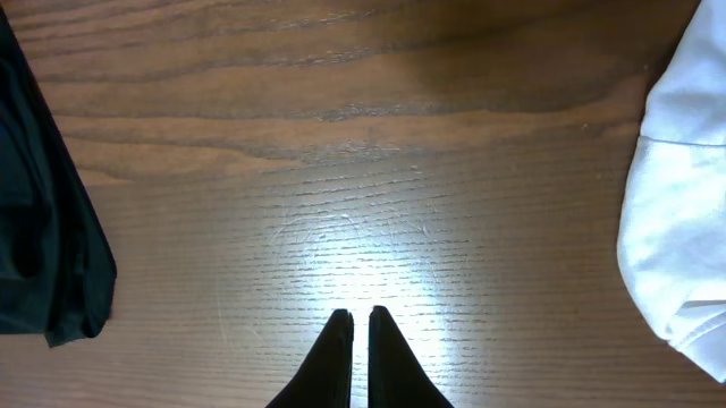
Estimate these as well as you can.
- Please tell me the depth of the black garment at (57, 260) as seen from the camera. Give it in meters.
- 0.226 m.
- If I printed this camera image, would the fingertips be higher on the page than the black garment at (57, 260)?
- No.
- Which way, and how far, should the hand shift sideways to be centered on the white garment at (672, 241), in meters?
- I'd say 0.131 m right.
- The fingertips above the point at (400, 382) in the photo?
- Yes.
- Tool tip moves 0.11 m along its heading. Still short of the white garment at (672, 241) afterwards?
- No.
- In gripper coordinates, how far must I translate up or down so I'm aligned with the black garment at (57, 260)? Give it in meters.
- It's 0.055 m down.
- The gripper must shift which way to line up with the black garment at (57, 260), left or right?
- Should be left.
